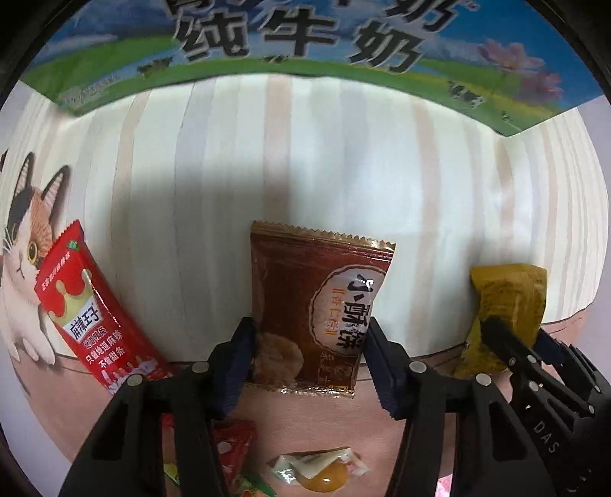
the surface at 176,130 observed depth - 10.4 centimeters.
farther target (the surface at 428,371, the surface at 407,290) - The surface at 407,290.
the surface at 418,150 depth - 12.3 centimeters.
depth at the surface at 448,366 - 14.3 centimeters.
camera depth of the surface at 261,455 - 13.9 centimeters.
